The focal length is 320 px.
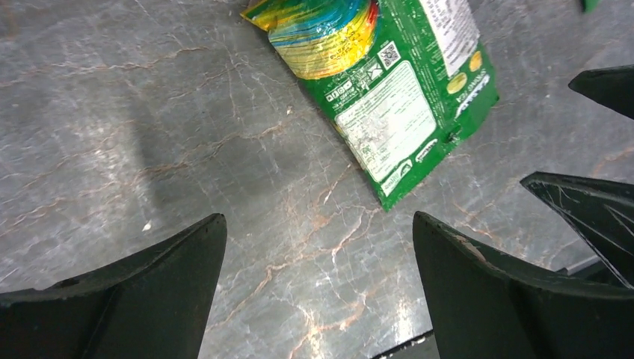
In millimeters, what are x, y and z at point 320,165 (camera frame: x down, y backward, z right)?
(-10, -215, -1)

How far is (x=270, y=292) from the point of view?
0.221 metres

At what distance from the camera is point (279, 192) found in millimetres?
208

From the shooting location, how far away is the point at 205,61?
0.573 feet

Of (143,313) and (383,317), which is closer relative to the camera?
(143,313)

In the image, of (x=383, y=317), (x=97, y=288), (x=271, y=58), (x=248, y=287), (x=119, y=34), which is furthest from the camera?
(x=383, y=317)

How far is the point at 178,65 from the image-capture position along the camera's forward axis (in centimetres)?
17.0

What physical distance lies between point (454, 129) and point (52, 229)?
0.257 metres

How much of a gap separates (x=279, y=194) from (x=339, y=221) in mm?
49

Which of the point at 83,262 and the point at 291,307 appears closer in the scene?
the point at 83,262

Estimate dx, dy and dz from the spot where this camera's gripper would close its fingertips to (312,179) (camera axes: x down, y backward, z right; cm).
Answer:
(-1.9, -6.5, -0.5)

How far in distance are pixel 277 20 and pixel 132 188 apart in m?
0.118

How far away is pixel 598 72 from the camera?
208mm

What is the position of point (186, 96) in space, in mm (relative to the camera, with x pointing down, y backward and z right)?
(-45, -175, -74)

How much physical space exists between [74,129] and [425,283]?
180 mm

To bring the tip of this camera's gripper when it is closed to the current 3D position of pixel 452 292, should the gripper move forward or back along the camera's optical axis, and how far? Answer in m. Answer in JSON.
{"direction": "back", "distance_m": 0.046}

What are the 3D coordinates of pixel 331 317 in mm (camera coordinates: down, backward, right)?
(104, -246, 7)

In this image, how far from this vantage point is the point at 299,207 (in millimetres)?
215

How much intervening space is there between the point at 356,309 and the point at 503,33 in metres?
0.246

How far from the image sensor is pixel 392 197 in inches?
9.24

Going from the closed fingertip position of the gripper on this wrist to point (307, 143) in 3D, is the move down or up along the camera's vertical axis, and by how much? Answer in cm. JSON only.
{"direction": "up", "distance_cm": 4.2}

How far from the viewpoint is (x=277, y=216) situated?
211 millimetres

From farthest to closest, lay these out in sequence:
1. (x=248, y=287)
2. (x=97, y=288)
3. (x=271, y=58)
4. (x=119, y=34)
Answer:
(x=248, y=287) → (x=271, y=58) → (x=119, y=34) → (x=97, y=288)

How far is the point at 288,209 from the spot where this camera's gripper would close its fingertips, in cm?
6.6

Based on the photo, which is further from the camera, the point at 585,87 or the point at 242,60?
the point at 585,87

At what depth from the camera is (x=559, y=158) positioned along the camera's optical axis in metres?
0.312

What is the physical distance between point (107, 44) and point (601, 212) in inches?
10.32
